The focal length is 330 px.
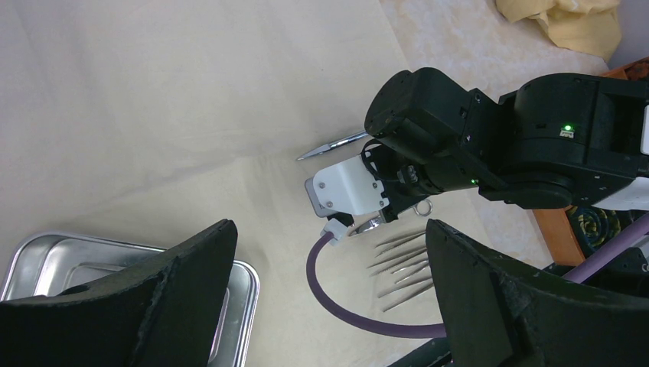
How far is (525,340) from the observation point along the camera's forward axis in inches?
2.89

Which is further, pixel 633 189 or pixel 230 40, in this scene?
pixel 230 40

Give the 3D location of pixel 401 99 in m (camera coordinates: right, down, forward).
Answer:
(0.050, -0.059, 0.234)

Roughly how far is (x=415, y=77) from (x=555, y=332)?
19.6 centimetres

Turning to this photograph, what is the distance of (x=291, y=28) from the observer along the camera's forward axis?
1.559 ft

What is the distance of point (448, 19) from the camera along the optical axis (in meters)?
0.555

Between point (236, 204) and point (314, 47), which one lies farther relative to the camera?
point (314, 47)

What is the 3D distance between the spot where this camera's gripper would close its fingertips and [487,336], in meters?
0.077

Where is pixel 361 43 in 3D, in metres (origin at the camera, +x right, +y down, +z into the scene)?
(0.048, -0.213, 0.501)

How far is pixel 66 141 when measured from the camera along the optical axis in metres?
0.380

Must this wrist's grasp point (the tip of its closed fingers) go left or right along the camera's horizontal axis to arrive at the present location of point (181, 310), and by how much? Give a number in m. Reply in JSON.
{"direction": "left", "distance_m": 0.043}

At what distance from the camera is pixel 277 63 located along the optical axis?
46.2 centimetres

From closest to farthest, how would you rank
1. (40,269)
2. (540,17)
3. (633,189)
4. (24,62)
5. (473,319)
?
(473,319) → (633,189) → (40,269) → (24,62) → (540,17)

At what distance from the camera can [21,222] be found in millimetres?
357

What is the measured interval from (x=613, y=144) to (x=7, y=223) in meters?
0.545

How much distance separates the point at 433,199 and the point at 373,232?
0.108 metres

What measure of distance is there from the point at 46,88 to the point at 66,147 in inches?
2.95

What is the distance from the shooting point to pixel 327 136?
464 mm

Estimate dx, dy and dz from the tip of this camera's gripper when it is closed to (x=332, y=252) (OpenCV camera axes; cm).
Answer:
(0.3, 7.3, 29.1)

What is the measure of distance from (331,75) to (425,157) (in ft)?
0.867

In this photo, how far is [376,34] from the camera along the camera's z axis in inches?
20.07

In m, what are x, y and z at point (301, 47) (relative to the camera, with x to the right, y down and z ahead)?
(-0.040, -0.197, 0.475)

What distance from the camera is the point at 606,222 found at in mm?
502

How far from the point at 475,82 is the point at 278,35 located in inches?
12.92

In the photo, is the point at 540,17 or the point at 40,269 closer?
the point at 40,269

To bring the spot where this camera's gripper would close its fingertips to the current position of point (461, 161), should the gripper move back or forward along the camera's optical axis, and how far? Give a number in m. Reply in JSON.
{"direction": "forward", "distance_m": 0.090}

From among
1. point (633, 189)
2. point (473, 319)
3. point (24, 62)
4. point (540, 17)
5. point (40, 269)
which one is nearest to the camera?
point (473, 319)
